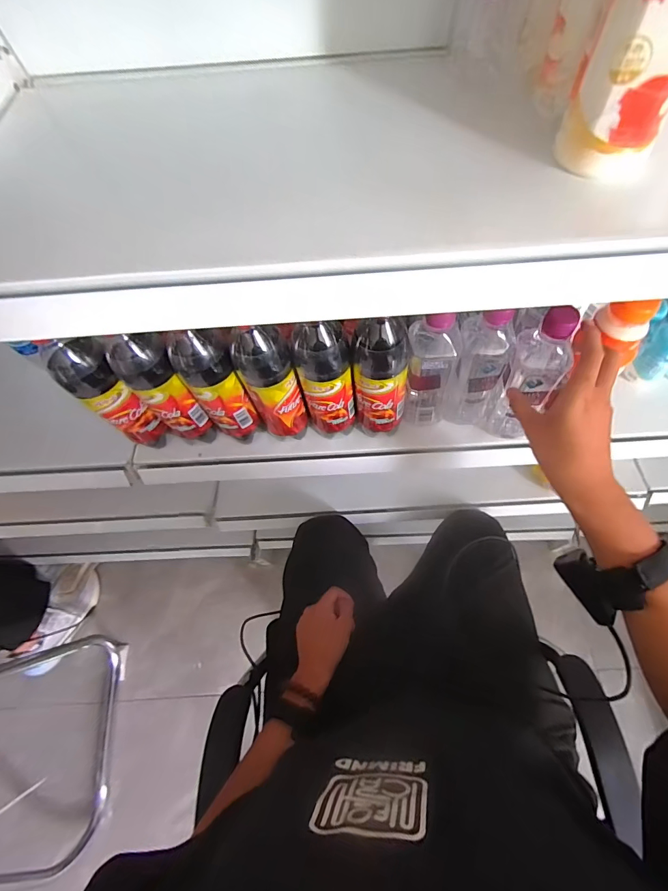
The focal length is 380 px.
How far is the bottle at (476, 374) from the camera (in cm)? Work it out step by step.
Edges: (494, 310), (469, 424)
Real size ≈ 14.0 cm
Apparent size = √((494 - 469)² + (424 - 310)²) = 117 px
Depth = focal length · real size / apparent size = 380 · 14.0 / 117 = 45.5 cm
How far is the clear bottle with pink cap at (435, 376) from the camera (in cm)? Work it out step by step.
Edges: (436, 314), (430, 424)
Real size ≈ 13.2 cm
Apparent size = √((436 - 430)² + (424 - 314)²) = 110 px
Depth = focal length · real size / apparent size = 380 · 13.2 / 110 = 45.6 cm
